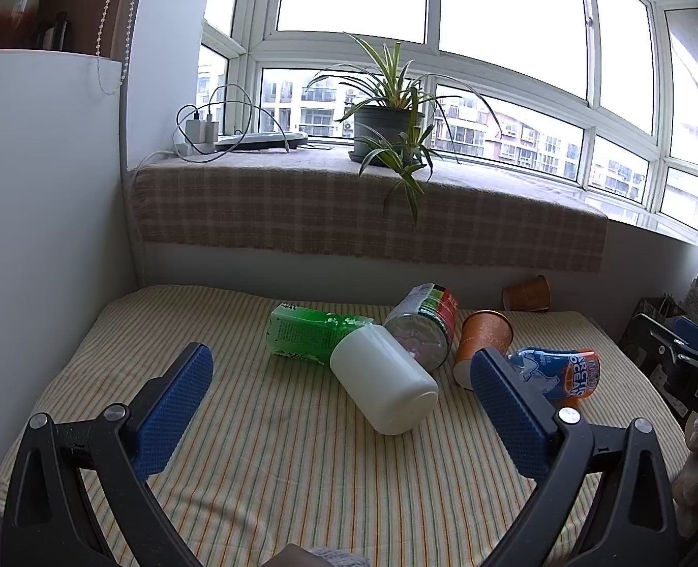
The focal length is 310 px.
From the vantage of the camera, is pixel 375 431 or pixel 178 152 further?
pixel 178 152

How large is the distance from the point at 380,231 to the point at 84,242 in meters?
0.468

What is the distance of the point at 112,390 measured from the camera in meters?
0.253

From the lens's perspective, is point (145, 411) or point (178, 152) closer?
point (145, 411)

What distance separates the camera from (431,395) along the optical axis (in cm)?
26.2

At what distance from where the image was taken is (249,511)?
0.190 m

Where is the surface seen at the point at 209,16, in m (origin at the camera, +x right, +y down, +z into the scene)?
(-0.424, -0.808, 0.620)

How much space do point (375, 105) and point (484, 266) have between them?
14.61 inches

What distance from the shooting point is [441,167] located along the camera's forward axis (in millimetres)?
620

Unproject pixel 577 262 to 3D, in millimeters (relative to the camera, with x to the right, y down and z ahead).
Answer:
(471, -34, 520)

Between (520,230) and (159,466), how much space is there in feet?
1.877

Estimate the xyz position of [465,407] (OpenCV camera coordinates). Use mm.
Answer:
(130, 140, 315)

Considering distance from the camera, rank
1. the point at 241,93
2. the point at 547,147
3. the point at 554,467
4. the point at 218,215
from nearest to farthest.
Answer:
the point at 554,467 → the point at 218,215 → the point at 241,93 → the point at 547,147

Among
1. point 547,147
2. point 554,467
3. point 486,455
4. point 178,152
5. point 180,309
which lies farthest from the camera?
point 547,147

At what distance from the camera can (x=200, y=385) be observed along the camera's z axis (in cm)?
9.5

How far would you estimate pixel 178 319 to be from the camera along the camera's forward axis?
0.392 meters

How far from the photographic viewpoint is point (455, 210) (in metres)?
0.470

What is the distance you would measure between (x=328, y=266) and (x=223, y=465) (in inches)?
13.77

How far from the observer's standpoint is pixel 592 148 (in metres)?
1.092

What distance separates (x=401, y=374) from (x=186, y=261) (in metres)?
0.418

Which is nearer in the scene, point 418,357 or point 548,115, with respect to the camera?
point 418,357

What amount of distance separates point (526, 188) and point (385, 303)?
0.384 metres

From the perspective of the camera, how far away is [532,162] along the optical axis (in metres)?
1.188
